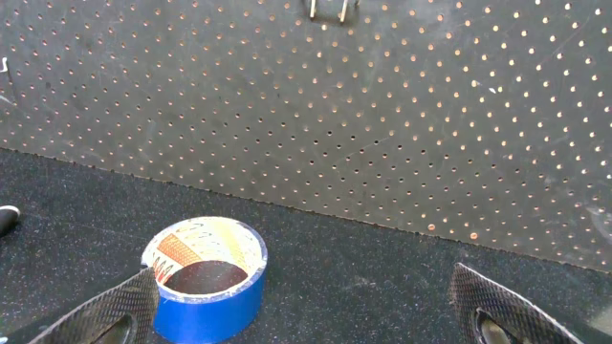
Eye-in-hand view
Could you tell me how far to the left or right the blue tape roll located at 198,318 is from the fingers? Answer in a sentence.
The side offset from the fingertips to the blue tape roll located at 198,318 works out to 7.3 centimeters to the left.
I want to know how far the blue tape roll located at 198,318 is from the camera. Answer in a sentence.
The picture puts the blue tape roll located at 198,318 at a depth of 21.2 centimeters.
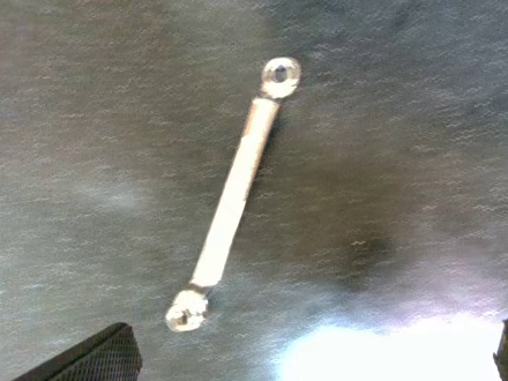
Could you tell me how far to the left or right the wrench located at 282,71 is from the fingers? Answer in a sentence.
The side offset from the fingertips to the wrench works out to 3.3 centimeters to the left.
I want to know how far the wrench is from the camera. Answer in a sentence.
The picture puts the wrench at a depth of 27.0 centimeters.
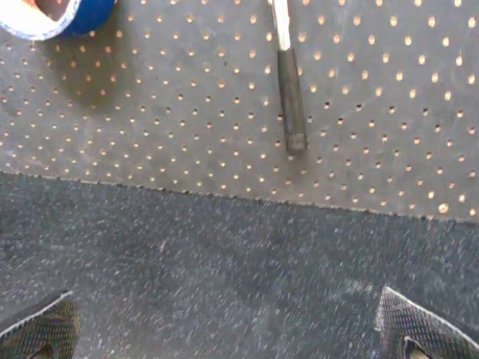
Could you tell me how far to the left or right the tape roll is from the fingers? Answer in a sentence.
The side offset from the fingertips to the tape roll works out to 15.9 centimeters to the left.
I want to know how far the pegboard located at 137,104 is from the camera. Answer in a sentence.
The picture puts the pegboard at a depth of 32.2 centimeters.
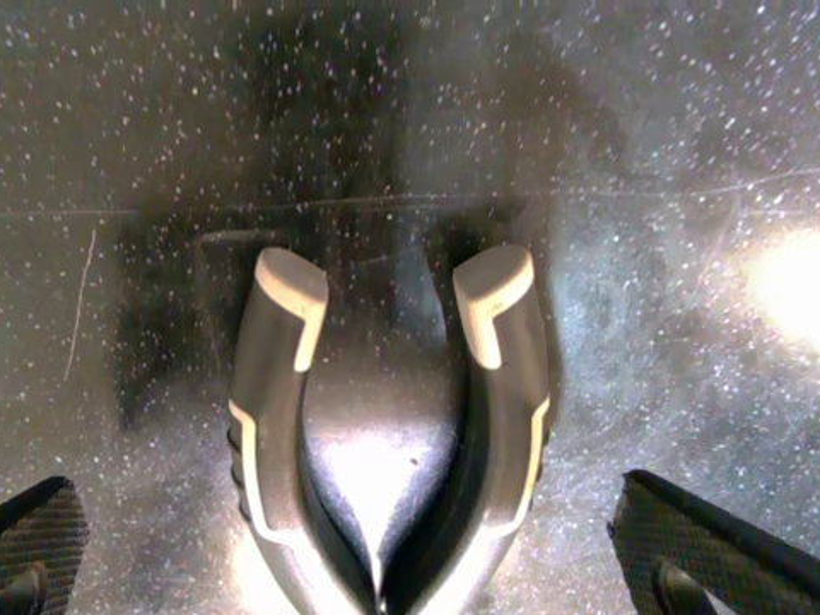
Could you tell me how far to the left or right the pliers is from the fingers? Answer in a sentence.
The side offset from the fingertips to the pliers works out to 2.1 centimeters to the right.
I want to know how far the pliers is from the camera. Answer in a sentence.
The picture puts the pliers at a depth of 10.8 centimeters.
